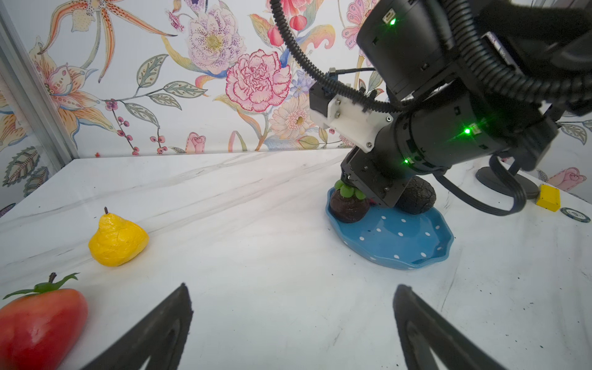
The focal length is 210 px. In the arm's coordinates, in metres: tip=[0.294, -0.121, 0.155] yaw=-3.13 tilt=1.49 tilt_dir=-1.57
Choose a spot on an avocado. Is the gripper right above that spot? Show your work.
Avocado: at (417, 195)
Where the gripper would land: below the image
Error right in the image: about 0.207 m
Error up in the image: about 0.217 m
Image right, in the arm's axes = (cos(yaw), sin(yaw)) = (cos(-3.13), sin(-3.13)) = (-1.000, -0.012)
Image up, in the arm's axes = (-sin(yaw), cos(yaw)) = (0.012, -1.000)
Move = error right * image right + error up * image up = 0.207 * (-1.000, -0.012) + 0.217 * (0.012, -1.000) = (-0.204, -0.219) m
New position = tip + move = (0.294, -0.121) + (-0.204, -0.219) = (0.090, -0.340) m
Distance to move = sqrt((-0.204)^2 + (-0.219)^2) = 0.299 m
Lined up (within 0.02 m)? 0.299 >= 0.02, so no
